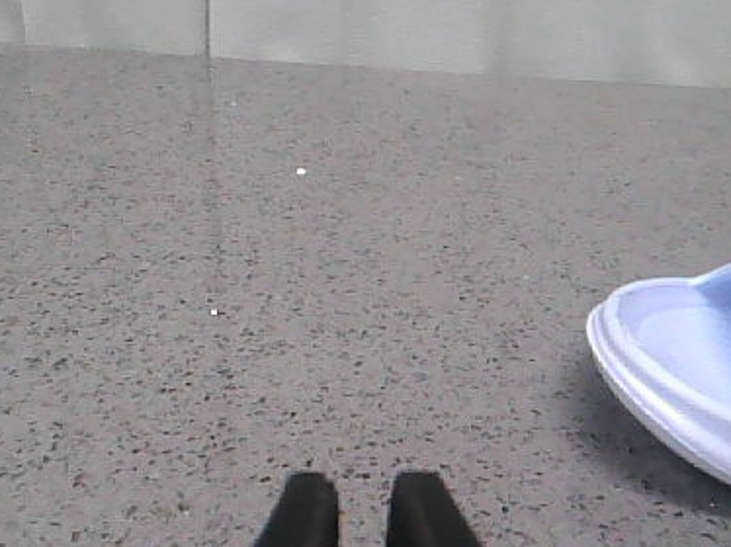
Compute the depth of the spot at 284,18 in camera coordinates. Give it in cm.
Around 60.1 cm

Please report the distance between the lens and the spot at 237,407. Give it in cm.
Around 27.5 cm

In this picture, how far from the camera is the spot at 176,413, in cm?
Around 27.1 cm

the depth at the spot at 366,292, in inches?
Around 13.4 in

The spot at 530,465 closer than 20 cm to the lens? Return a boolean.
False

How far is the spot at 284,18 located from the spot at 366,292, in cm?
Around 31.4 cm

